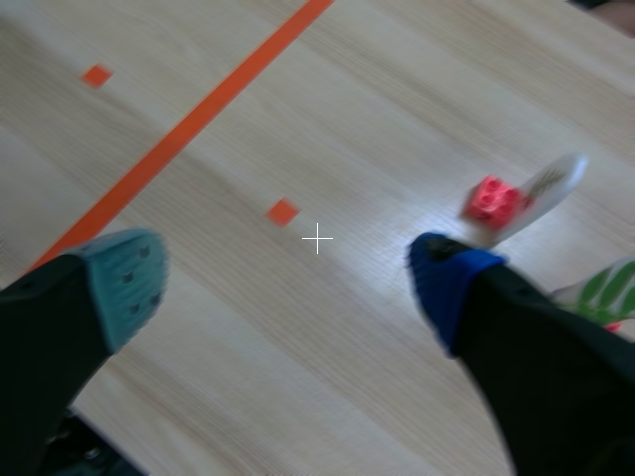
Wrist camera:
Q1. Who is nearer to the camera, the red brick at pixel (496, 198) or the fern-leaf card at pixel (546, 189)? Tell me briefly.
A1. That's the fern-leaf card.

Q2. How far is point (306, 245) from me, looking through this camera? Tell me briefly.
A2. 33 cm.

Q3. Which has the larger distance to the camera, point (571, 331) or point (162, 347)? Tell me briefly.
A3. It would be point (162, 347).

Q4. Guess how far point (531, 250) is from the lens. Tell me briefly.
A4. I'd say 34 cm.

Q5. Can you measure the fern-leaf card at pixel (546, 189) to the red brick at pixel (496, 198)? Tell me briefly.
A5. They're about 5 cm apart.

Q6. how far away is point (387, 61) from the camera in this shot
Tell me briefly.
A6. Roughly 39 cm.

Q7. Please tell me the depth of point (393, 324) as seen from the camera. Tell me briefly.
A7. Approximately 31 cm.

